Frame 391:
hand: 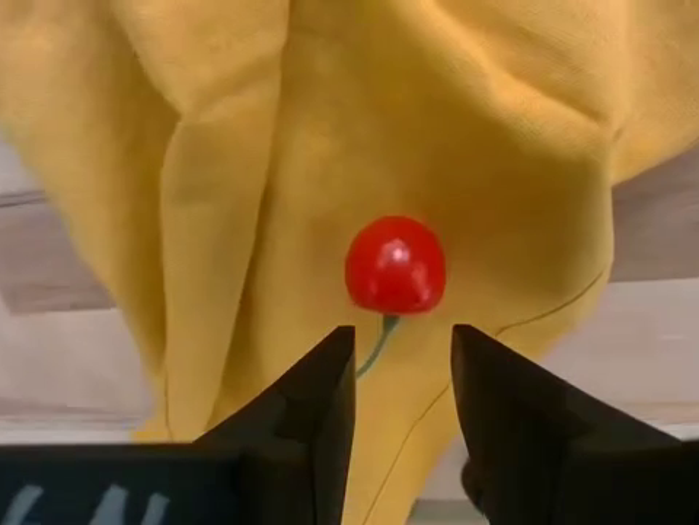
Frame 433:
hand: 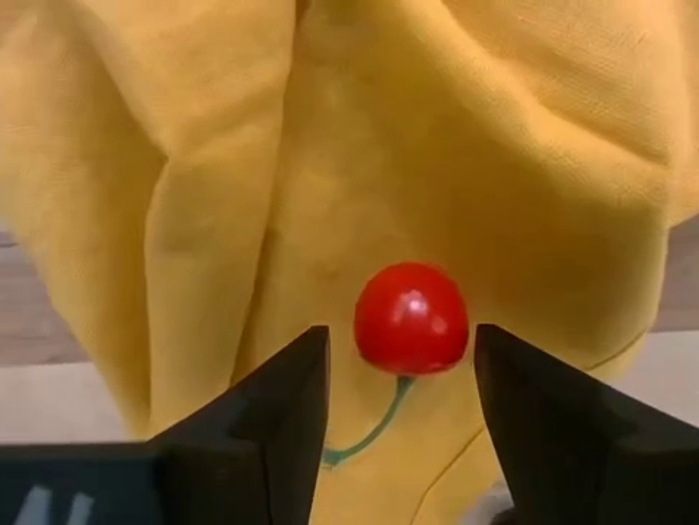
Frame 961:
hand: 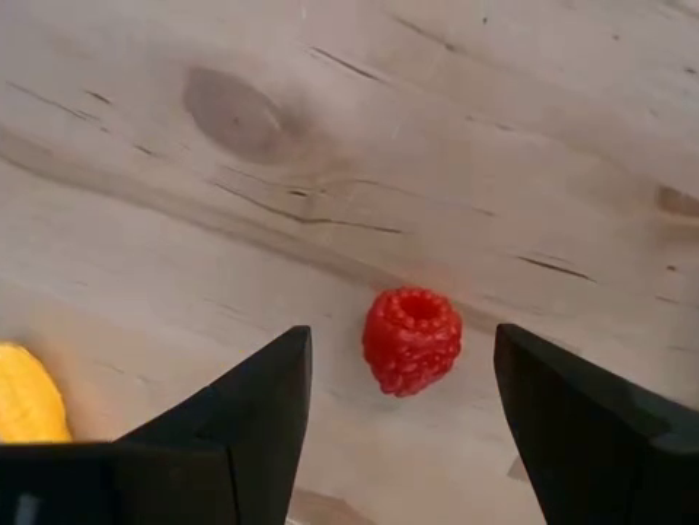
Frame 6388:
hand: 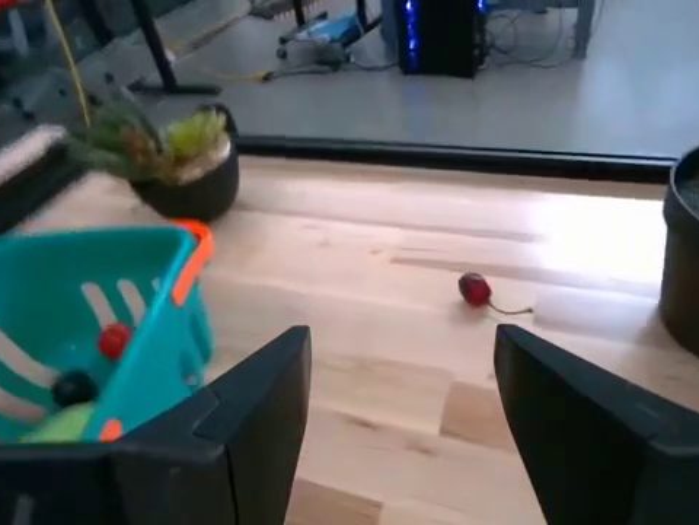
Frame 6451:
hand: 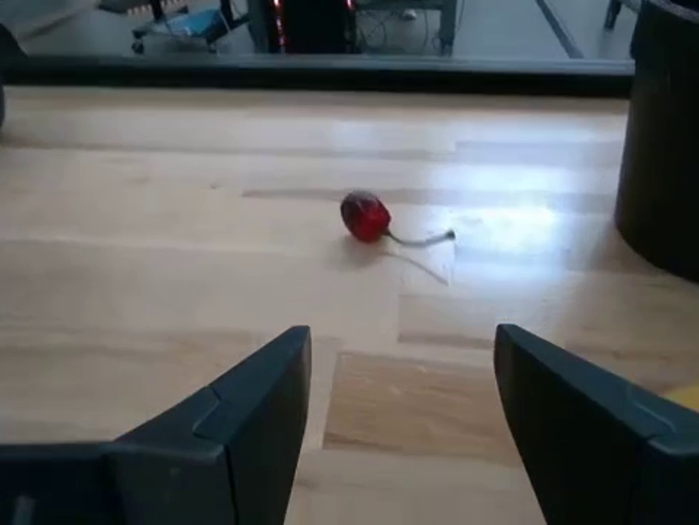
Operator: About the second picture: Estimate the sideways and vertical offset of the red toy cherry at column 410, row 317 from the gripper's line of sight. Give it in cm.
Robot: 0 cm left, then 1 cm up.
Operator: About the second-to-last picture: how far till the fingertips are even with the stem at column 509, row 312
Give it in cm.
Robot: 20 cm.
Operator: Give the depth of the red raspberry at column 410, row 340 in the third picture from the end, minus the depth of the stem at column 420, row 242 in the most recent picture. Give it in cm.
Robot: -12 cm.
